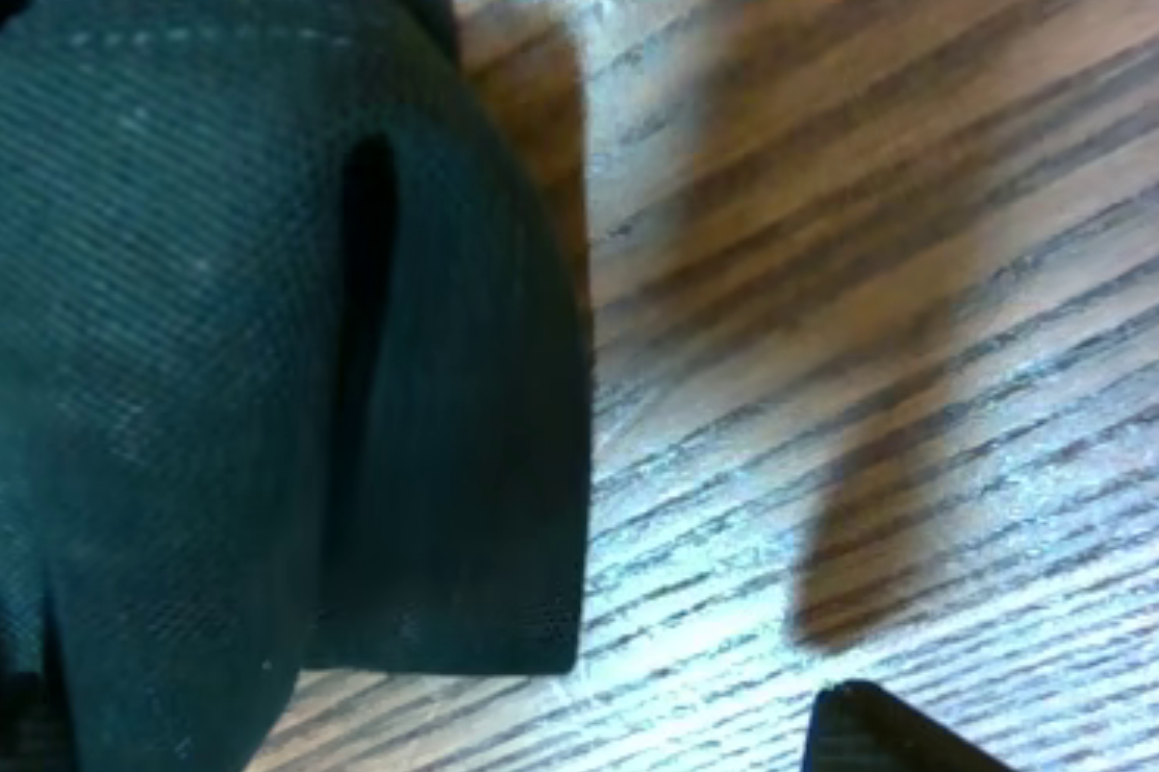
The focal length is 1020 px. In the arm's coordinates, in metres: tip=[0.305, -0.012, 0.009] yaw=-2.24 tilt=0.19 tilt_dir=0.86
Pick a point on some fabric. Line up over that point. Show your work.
Fabric: pixel (17, 332)
Spot straight below the gripper: (456, 642)
Gap right in the picture ≈ -0.029 m
Gap up in the picture ≈ 0.042 m
Picture right, in the arm's axes = (cos(yaw), sin(yaw)) = (cos(-2.24), sin(-2.24)) = (-0.620, -0.784)
Picture up, in the arm's axes = (-sin(yaw), cos(yaw)) = (0.784, -0.620)
Move = gap right × picture right + gap up × picture up = -0.029 × (-0.620, -0.784) + 0.042 × (0.784, -0.620) = (0.051, -0.003) m
New position = tip + move = (0.305, -0.012) + (0.051, -0.003) = (0.356, -0.015) m
Distance to move = √(0.051² + (-0.003)²) = 0.051 m
Lined up before moving (within 0.02 m)? 0.051 ≥ 0.02, so no
